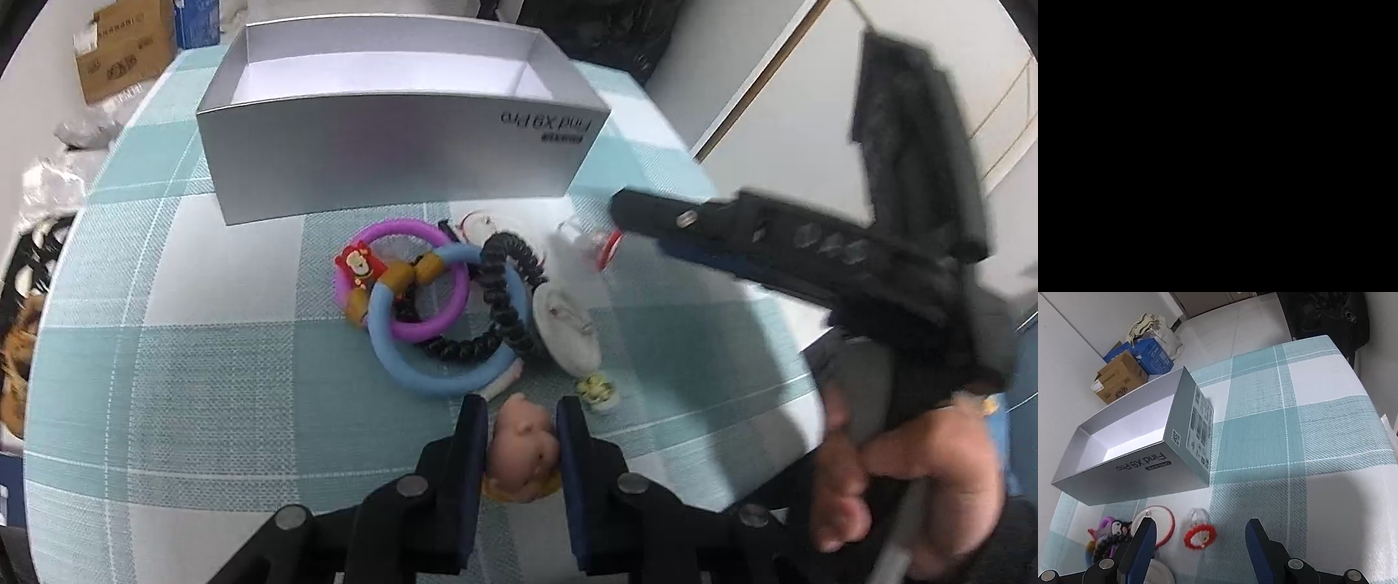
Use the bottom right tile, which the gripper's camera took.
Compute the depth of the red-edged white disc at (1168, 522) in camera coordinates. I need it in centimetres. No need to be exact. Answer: 16
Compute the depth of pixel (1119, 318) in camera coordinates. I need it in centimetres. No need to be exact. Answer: 136
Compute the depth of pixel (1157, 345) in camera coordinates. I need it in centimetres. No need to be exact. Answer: 130
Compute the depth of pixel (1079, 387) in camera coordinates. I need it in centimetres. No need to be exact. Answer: 101
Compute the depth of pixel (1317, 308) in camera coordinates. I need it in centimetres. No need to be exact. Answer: 31
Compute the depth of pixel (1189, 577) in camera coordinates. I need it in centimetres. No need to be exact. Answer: 12
